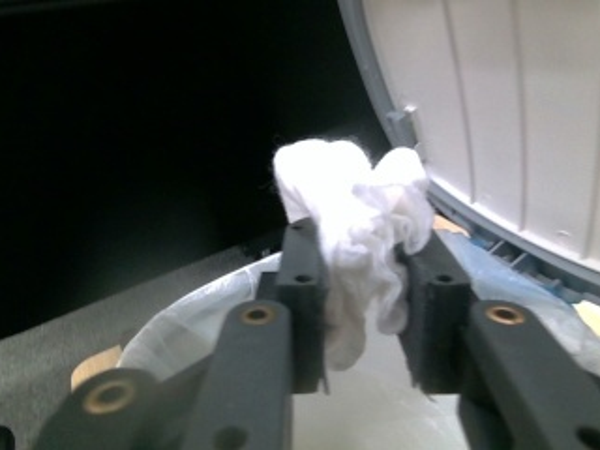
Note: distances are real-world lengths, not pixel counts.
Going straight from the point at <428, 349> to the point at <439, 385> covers 0.009 m.
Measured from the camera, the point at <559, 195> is 0.172 m away.
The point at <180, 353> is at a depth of 0.226 m.
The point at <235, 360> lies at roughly 0.061 m from the camera.
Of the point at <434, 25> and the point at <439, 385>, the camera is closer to the point at <439, 385>.
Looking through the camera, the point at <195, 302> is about 0.237 m away.
